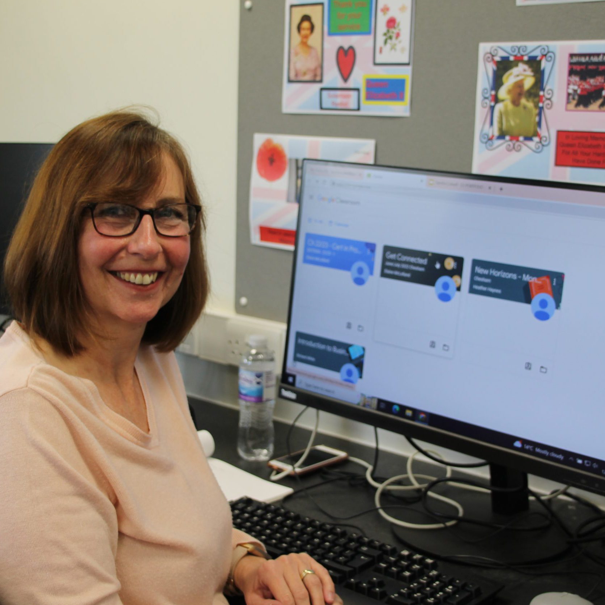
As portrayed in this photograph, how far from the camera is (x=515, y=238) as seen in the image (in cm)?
108

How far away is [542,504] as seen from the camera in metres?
1.29

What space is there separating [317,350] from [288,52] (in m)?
0.63

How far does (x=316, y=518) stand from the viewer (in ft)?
4.07

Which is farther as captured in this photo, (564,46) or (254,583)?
(564,46)

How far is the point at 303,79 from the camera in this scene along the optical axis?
1.56m

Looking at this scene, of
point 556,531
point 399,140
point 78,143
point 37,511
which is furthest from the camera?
point 399,140

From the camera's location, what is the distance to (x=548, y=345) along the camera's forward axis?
1.06 meters

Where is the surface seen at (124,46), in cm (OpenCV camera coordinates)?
(-43, -62, 190)

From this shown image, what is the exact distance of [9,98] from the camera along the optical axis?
2214 mm

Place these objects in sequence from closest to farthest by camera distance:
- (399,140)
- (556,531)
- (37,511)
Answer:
(37,511), (556,531), (399,140)

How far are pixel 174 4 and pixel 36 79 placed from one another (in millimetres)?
554

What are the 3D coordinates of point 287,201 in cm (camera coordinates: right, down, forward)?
(-3, -21, 161)

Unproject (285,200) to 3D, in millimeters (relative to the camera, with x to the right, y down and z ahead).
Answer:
(-36, -211, 1618)

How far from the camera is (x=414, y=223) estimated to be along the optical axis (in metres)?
1.18

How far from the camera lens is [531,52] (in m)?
1.28

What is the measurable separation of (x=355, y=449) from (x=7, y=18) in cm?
155

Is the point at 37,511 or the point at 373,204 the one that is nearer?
the point at 37,511

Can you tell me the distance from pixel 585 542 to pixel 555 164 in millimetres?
594

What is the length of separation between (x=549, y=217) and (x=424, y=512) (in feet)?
1.70

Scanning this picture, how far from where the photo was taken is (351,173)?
1.25 meters

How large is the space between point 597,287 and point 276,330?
2.52 feet

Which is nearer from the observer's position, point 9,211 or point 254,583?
point 254,583
